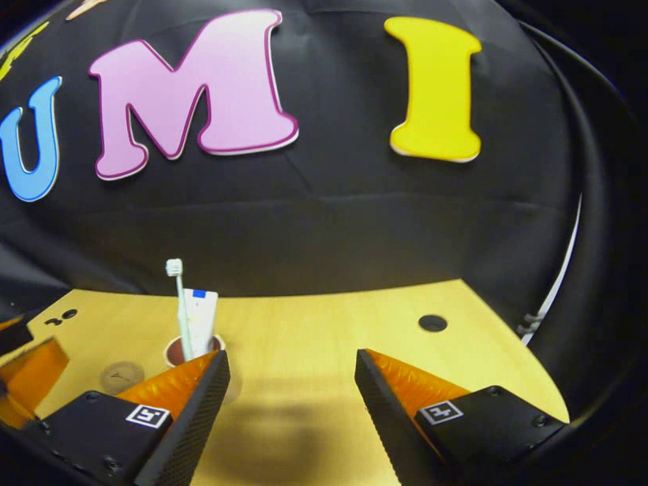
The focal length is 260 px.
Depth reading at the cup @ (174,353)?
24 cm
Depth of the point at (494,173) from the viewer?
39 cm
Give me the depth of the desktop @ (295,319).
43 cm
